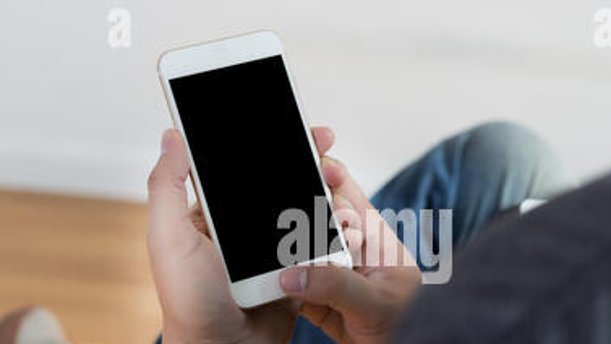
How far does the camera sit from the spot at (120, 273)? 38.5 in
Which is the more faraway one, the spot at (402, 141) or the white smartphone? The spot at (402, 141)
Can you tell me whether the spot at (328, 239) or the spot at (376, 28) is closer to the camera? The spot at (328, 239)
